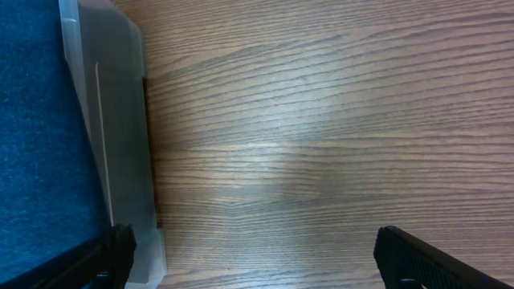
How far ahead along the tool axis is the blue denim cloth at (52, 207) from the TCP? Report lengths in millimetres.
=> Roughly 85 millimetres.
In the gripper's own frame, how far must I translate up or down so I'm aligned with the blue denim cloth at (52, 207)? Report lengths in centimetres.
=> Shift 5.5 centimetres down.
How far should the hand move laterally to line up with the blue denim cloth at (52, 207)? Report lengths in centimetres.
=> 15.4 centimetres to the left, more or less.
